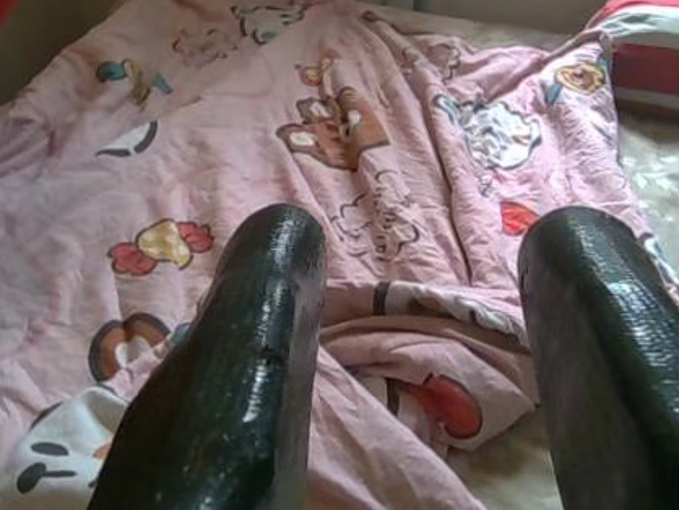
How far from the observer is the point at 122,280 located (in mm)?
647

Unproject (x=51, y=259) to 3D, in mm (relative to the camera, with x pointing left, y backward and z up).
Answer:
(281, -653, -3)

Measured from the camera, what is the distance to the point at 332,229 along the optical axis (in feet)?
2.400

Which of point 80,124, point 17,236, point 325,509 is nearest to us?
point 325,509

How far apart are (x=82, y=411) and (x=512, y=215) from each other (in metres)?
0.523

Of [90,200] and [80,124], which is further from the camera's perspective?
[80,124]

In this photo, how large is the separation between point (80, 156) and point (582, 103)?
69.4cm

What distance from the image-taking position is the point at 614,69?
103.0cm

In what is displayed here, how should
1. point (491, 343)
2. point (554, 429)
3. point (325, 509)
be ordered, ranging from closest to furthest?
1. point (554, 429)
2. point (325, 509)
3. point (491, 343)

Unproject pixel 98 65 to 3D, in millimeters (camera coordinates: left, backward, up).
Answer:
(337, -915, 265)

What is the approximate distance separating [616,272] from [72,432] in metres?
0.463

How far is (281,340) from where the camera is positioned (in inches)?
2.78

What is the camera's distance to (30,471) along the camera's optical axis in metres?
0.429

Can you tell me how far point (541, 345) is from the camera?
95 millimetres

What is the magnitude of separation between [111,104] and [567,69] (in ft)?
2.237

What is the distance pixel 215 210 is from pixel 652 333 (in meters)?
0.694

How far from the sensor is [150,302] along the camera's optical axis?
0.623m

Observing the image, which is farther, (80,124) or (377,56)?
(377,56)

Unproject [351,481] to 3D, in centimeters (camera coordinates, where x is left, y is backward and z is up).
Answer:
(-0.8, -44.3, -15.0)

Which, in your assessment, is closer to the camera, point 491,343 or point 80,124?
point 491,343

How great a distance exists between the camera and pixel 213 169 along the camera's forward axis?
0.795 m

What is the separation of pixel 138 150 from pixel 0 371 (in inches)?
12.54

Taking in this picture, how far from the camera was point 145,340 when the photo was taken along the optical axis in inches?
23.08
